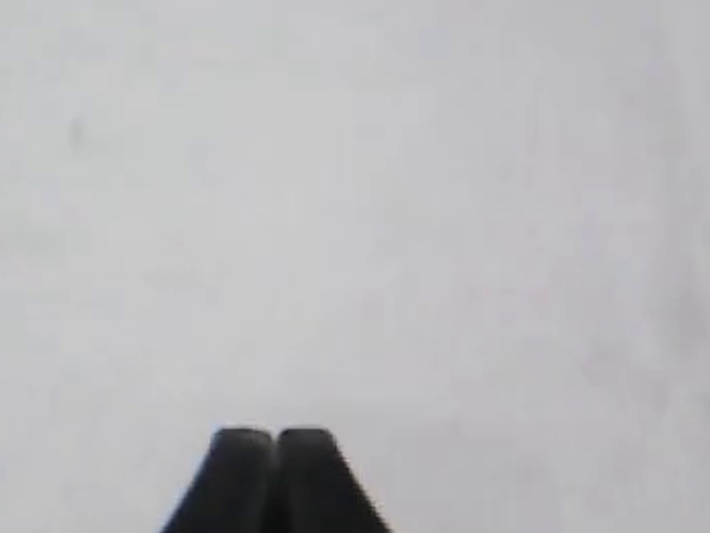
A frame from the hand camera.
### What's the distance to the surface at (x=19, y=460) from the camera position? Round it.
Approximately 24 centimeters

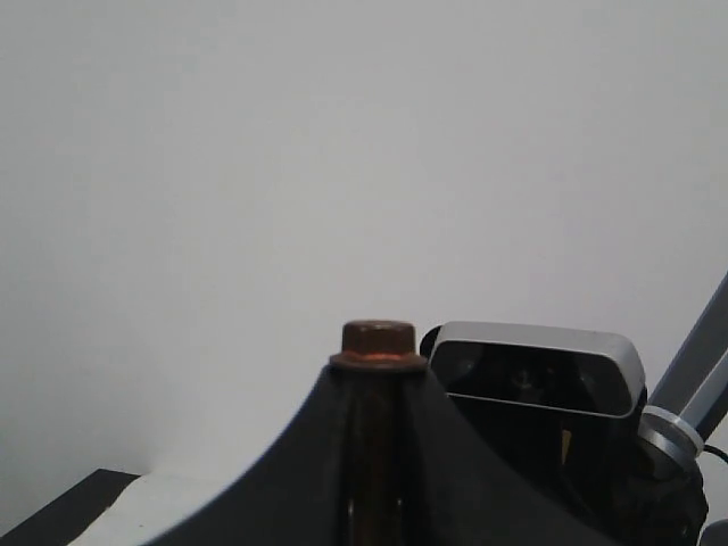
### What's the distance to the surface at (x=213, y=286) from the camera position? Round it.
Approximately 72 centimeters

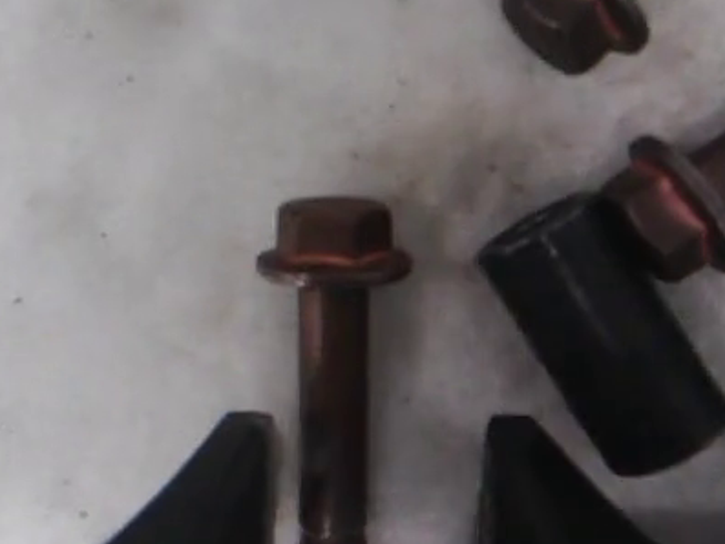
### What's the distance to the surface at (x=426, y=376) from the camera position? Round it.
Approximately 13 centimeters

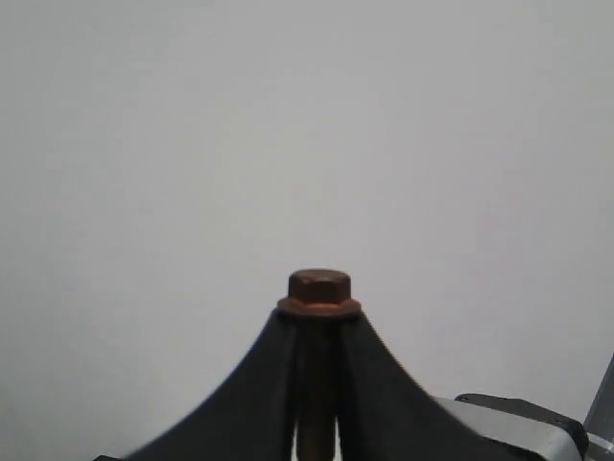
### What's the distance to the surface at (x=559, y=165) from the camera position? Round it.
Approximately 62 centimeters

